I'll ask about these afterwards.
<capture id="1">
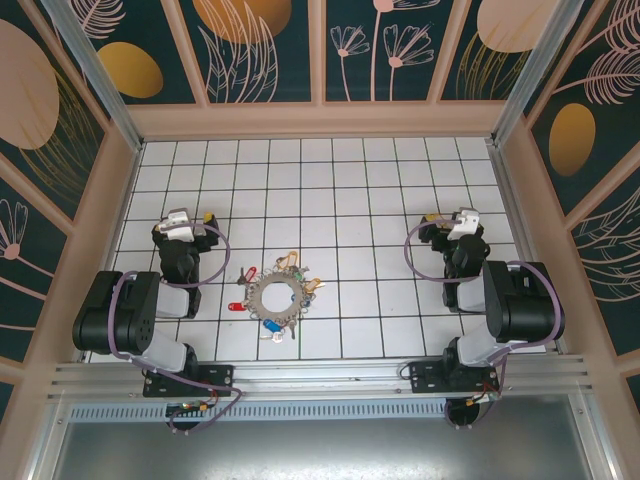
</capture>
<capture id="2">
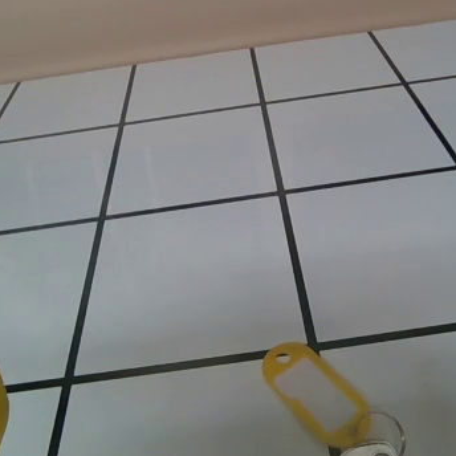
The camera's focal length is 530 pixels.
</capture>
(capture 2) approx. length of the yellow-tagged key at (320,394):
48 millimeters
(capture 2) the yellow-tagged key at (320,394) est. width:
22 millimeters
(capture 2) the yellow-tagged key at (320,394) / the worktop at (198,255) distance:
93 millimeters
